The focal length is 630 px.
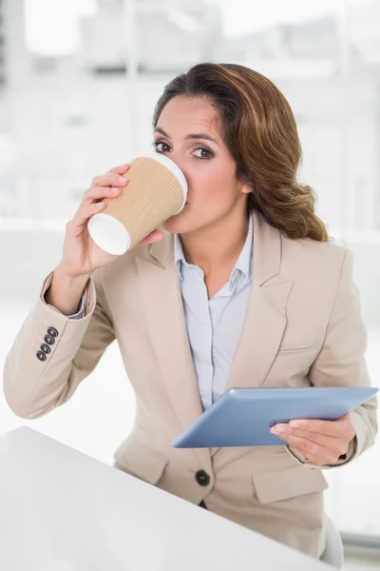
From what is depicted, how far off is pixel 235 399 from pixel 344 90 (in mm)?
2406

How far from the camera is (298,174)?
56.6 inches

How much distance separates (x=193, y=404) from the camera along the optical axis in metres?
1.27

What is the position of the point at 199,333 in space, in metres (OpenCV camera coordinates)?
(0.02, 0.10, 1.32)

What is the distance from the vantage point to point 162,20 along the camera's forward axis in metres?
3.36

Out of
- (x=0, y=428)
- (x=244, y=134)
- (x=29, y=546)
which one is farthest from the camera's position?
(x=0, y=428)

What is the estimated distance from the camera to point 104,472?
35.1 inches

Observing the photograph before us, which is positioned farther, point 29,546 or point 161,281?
point 161,281

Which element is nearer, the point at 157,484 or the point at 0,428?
the point at 157,484

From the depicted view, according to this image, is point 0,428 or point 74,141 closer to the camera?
point 0,428

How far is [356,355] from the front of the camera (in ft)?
4.27

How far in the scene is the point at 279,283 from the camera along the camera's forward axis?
1.29 m

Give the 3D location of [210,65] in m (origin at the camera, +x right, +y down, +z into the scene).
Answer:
(0.04, -0.44, 1.26)

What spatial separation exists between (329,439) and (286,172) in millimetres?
552

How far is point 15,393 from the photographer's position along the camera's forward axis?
4.11 feet

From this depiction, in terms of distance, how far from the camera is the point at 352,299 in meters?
1.31

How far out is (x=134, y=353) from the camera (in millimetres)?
1330

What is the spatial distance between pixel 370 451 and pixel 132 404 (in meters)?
1.13

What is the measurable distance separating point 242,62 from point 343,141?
0.66 m

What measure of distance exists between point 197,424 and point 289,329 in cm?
39

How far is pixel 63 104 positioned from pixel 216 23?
119cm

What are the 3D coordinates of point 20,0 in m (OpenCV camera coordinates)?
(-0.96, -1.62, 3.55)

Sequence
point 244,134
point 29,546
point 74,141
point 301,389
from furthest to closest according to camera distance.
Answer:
point 74,141, point 244,134, point 301,389, point 29,546
